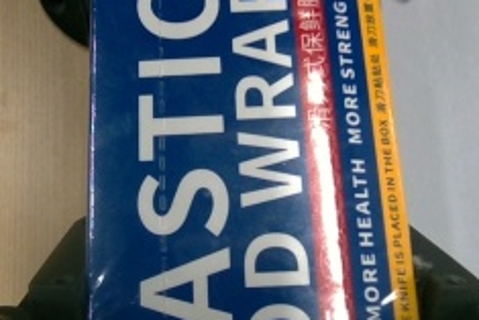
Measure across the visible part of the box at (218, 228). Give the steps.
Real size ≈ 4.3 cm
Endpoints: (90, 228), (406, 228)
Size in the image = 406 − 90 = 316 px
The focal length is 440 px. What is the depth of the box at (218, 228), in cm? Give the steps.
Depth = focal length × real size ÷ size in the image = 440 × 4.3 ÷ 316 = 6.0 cm
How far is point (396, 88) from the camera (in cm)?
17.8
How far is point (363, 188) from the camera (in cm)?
6.1
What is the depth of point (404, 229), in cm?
6.1
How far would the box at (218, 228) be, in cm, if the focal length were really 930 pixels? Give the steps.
Depth = focal length × real size ÷ size in the image = 930 × 4.3 ÷ 316 = 12.7 cm
